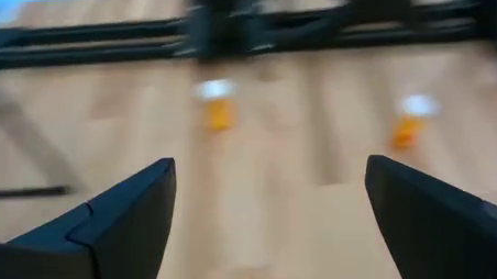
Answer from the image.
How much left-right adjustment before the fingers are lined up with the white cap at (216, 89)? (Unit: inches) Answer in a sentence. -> Centering the tool tip on the white cap at (216, 89) calls for a sideways translation of 1.4in to the left.
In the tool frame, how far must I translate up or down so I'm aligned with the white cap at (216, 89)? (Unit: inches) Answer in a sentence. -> In the gripper's own frame, the vertical correction needed to align with the white cap at (216, 89) is 2.2in down.
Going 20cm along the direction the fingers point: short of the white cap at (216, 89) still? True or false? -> True
